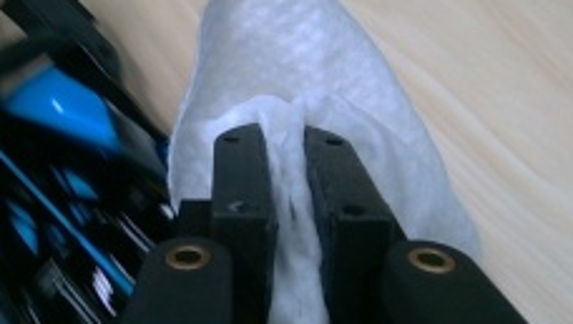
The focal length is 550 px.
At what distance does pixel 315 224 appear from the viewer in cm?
8.5

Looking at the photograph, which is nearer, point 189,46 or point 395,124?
point 395,124

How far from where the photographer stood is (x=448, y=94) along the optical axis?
0.162m

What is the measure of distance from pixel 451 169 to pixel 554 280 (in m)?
0.035

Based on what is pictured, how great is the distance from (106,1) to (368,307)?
151 mm

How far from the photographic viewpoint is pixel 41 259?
0.373 feet

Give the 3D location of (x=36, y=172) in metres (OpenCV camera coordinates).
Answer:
(-0.058, 0.002, 0.121)

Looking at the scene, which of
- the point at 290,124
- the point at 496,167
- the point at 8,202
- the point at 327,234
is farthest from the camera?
the point at 496,167

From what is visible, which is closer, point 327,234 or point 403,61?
point 327,234

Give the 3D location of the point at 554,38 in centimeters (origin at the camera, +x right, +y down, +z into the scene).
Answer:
(7.9, -3.7, 17.0)

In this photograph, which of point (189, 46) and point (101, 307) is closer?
point (101, 307)

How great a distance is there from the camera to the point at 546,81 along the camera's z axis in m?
0.163

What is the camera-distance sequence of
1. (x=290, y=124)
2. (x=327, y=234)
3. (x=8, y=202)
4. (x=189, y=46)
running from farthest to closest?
(x=189, y=46)
(x=8, y=202)
(x=290, y=124)
(x=327, y=234)

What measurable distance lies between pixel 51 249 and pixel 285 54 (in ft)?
0.216

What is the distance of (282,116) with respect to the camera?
0.098 metres

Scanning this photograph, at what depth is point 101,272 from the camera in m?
0.114

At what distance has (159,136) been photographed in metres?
0.133

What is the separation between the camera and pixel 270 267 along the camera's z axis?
76mm

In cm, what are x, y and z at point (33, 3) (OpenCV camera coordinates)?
(-6.7, -4.2, 13.5)

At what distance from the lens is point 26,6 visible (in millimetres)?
135

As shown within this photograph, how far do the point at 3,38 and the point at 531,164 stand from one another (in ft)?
0.551

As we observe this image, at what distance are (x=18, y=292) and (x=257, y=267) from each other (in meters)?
0.065
